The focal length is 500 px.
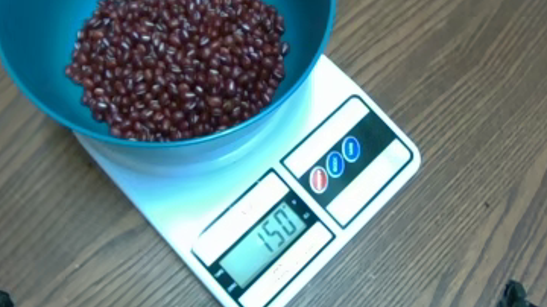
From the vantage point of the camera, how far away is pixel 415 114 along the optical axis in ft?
1.11

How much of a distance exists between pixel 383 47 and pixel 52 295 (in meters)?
0.27

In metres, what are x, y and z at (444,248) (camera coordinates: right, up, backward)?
(0.106, -0.059, -0.310)

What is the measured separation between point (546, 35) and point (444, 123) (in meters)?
0.11

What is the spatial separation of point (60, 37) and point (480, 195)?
0.908 feet

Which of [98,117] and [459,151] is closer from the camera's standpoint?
[98,117]

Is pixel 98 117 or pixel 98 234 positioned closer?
pixel 98 117

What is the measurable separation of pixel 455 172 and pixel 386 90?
7.1 cm

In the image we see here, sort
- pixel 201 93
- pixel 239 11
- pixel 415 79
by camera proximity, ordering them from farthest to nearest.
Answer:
1. pixel 415 79
2. pixel 239 11
3. pixel 201 93

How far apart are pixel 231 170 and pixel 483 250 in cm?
16.5

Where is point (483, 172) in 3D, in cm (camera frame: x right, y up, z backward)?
(13.9, -1.2, -32.9)

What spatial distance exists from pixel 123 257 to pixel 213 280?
0.194 feet

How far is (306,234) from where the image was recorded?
292 mm

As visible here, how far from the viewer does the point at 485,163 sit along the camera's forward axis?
0.33 metres

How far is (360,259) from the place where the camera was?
0.998 ft

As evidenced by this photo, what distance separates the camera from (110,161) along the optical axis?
290 millimetres

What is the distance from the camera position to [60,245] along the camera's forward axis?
0.968 ft

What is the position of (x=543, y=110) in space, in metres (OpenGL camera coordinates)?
(0.188, 0.030, -0.346)

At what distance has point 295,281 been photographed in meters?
0.28

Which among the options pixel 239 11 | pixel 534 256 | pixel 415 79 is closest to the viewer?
pixel 239 11

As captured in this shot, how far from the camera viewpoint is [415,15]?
0.36 m

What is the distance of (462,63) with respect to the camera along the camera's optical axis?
13.95 inches
